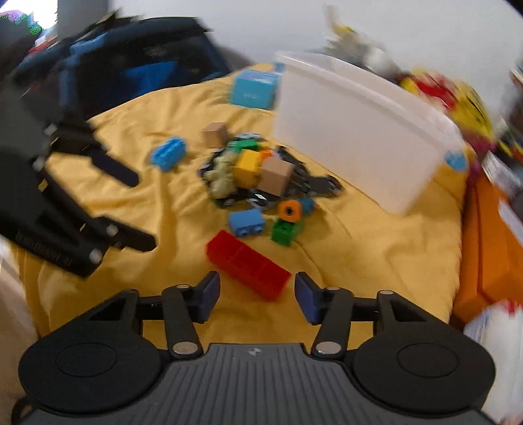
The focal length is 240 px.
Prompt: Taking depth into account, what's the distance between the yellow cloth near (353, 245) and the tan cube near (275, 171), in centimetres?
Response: 12 cm.

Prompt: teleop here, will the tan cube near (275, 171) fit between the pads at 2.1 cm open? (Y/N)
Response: N.

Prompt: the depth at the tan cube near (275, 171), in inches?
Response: 10 in.

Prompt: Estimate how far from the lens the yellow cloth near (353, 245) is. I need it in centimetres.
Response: 25 cm.

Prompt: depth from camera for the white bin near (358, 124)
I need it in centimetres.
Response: 26 cm.

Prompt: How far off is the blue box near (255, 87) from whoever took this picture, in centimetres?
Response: 41 cm.

